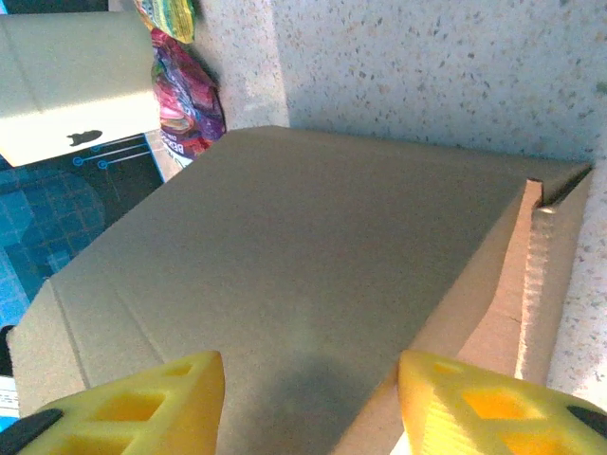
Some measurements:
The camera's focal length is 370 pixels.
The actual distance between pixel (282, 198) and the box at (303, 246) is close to 1.5 inches.
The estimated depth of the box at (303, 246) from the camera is 5.4 inches.
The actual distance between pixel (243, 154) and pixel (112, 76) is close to 11.8 inches.
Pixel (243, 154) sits 8.5 inches from the camera.
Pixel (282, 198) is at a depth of 6.5 inches.
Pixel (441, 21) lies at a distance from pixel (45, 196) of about 30.3 inches.
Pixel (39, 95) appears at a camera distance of 14.9 inches.
